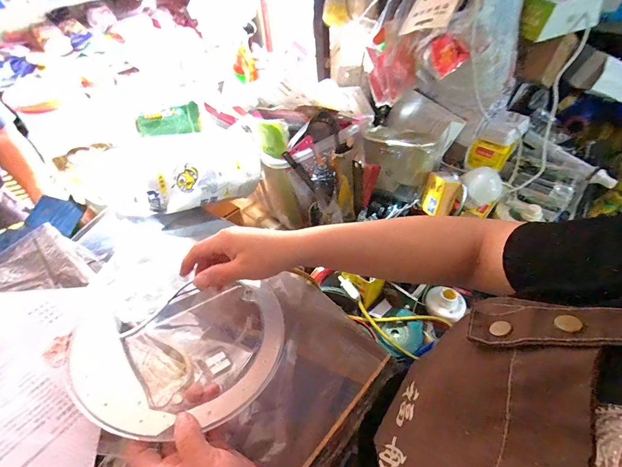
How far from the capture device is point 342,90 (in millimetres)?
625

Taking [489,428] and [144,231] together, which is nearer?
[489,428]

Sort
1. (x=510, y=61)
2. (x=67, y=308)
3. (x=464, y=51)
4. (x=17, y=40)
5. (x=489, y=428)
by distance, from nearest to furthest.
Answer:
(x=489, y=428) < (x=67, y=308) < (x=464, y=51) < (x=510, y=61) < (x=17, y=40)

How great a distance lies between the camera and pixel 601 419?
0.173 m

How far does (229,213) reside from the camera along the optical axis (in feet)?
2.345

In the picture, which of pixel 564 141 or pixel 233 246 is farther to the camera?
pixel 564 141

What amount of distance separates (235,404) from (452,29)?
557 mm

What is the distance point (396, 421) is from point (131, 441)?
8.95 inches

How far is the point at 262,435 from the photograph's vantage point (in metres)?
0.321

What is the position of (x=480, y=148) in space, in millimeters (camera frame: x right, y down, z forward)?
(377, -188, 683)

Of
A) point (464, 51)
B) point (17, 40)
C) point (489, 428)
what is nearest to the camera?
point (489, 428)

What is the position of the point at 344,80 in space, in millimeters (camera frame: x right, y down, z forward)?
(86, -392, 788)

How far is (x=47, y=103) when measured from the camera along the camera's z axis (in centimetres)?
189.8

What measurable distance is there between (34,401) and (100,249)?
9.36 inches

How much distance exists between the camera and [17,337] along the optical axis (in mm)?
328

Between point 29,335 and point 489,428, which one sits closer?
point 489,428

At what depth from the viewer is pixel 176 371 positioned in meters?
0.349

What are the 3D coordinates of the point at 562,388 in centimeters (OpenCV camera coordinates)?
(15.4, 9.5, 18.8)

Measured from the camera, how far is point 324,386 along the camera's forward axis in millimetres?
365

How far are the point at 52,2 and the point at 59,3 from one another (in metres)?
0.039

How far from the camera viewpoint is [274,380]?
0.356m

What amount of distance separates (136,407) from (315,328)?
217mm

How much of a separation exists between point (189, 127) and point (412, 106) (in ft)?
1.677
